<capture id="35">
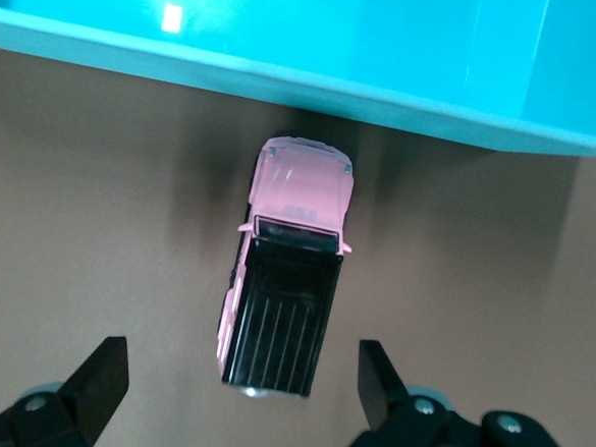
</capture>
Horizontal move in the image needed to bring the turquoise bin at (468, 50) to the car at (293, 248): left.
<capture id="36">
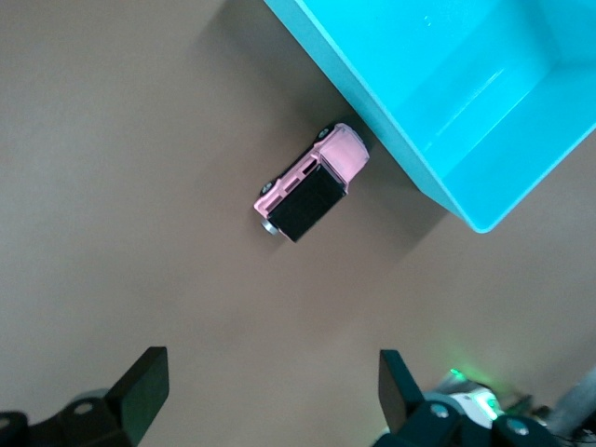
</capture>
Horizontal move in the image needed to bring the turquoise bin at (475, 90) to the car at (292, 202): left.
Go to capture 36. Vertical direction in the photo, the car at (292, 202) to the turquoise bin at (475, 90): up.
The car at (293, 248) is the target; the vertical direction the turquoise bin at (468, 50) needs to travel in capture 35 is down.
